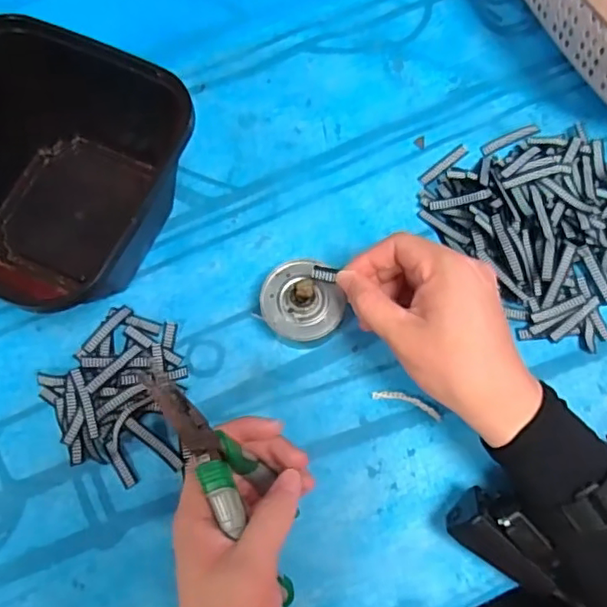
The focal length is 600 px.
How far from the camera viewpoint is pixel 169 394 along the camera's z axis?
321 millimetres

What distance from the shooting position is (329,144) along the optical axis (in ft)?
1.618

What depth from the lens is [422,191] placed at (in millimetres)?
481

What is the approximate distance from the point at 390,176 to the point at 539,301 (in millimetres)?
152

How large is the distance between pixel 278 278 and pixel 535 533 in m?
0.232

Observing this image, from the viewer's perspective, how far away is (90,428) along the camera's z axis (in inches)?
16.51

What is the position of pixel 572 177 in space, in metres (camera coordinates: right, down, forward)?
(0.207, -0.097, 0.457)

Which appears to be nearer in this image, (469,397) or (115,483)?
(469,397)

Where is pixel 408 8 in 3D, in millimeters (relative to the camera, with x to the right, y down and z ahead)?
(94, -266, 535)

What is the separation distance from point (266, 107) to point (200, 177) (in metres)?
0.084

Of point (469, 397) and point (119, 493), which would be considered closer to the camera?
point (469, 397)

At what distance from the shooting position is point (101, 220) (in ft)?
1.532

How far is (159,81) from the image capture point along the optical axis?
39.3cm

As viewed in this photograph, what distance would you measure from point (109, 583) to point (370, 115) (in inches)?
15.92

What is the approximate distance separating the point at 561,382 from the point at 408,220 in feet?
0.549

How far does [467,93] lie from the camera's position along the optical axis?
0.503 meters

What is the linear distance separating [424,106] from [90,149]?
28.0cm

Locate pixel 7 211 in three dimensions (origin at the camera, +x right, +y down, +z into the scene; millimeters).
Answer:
(-239, -75, 480)

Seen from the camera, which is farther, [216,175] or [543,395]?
[216,175]

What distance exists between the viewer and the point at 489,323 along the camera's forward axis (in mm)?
349

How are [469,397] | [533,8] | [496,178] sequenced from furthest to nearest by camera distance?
[533,8], [496,178], [469,397]

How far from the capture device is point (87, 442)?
420mm

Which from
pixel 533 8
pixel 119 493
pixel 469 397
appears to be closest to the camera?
pixel 469 397
